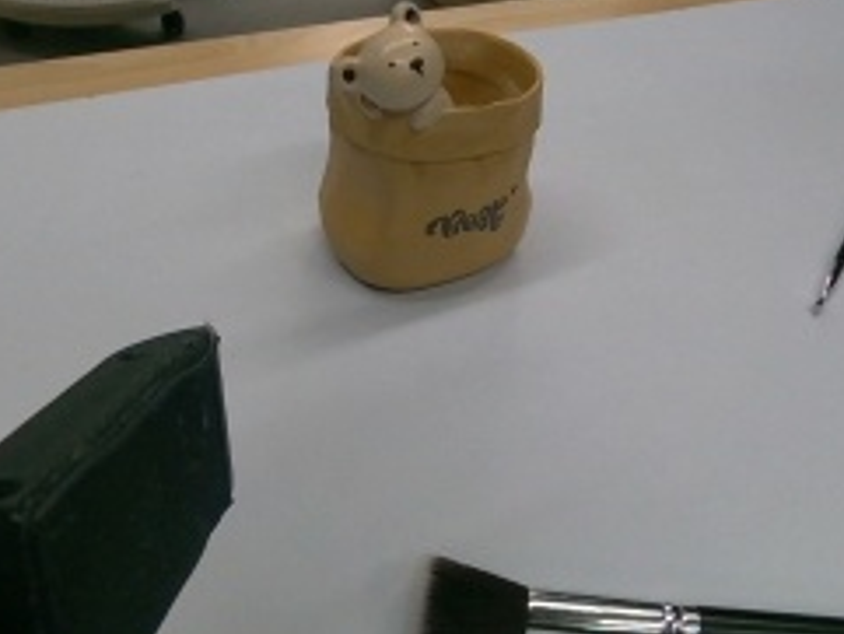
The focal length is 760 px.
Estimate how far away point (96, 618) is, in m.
0.067
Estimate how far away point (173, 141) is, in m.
0.367
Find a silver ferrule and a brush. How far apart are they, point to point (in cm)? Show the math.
Silver ferrule: pixel (576, 621), depth: about 20.3 cm
Brush: pixel (481, 611), depth: about 19.9 cm
Difference in the image plane: about 2.6 cm
Depth difference = 20.3 - 19.9 = 0.4 cm
Distance = sqrt(difference in the image plane^2 + depth difference^2) = sqrt(2.6^2 + 0.4^2) = 2.6 cm
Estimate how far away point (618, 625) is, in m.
0.204
